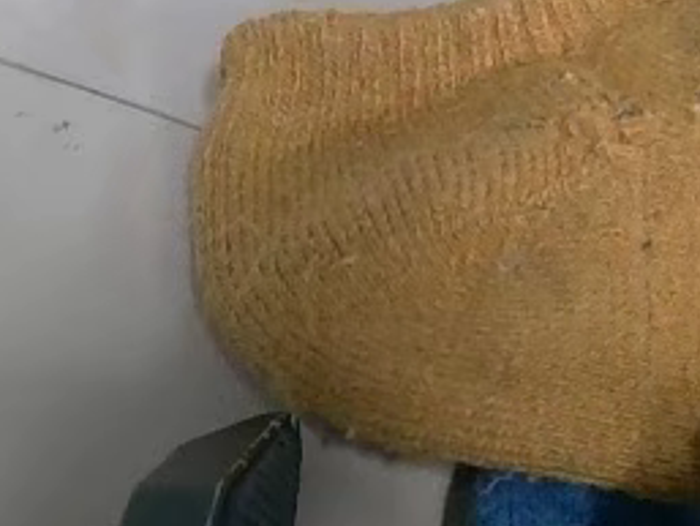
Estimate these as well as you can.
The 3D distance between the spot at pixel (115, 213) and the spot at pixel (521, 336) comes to 45 millimeters.
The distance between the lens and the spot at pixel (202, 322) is 109 millimeters.
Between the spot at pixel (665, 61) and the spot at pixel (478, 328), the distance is 41 millimeters.
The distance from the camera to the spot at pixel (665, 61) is 119 millimeters.
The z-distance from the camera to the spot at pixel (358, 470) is 102 millimeters.
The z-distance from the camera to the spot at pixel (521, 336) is 99 millimeters.
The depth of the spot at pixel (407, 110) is 116 millimeters.
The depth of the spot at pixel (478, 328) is 99 millimeters.
